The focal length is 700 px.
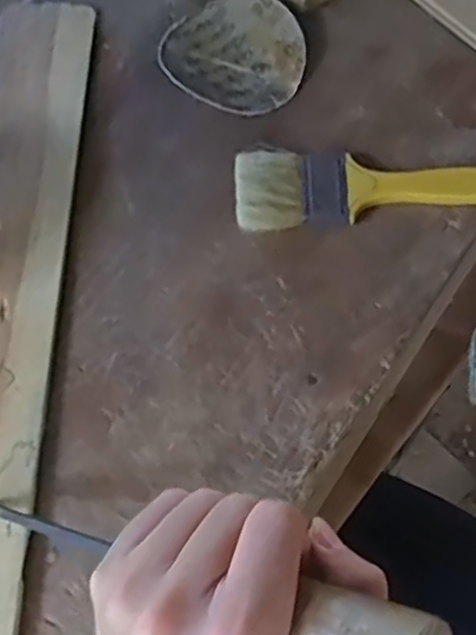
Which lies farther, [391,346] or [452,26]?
[452,26]

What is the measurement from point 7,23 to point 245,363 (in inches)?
11.17

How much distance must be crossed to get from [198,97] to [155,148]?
0.129 feet

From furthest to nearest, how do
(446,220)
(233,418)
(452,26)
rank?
(452,26) → (446,220) → (233,418)

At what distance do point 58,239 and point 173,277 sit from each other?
0.070 m

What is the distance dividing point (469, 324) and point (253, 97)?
209 mm

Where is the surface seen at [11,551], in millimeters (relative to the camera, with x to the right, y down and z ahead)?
(-111, 117, 346)

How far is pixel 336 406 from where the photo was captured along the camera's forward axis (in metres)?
0.369

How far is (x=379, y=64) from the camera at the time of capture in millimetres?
460

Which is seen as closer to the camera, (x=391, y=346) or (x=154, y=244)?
(x=391, y=346)

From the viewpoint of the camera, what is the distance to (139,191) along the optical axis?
437 millimetres

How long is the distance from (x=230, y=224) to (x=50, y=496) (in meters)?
0.182

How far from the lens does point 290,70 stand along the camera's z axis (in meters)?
0.460

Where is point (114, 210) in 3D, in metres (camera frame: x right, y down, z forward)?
(-0.072, -0.061, 0.433)

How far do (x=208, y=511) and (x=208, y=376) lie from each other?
0.143 metres

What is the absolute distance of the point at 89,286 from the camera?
1.351ft

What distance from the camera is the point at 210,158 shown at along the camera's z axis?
0.439 metres

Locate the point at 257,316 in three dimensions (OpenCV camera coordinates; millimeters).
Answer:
(12, 1, 395)

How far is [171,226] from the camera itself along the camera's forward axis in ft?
1.405

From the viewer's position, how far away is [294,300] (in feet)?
1.299

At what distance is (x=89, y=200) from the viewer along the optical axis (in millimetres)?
436

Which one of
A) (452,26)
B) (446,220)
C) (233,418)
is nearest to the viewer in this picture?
(233,418)
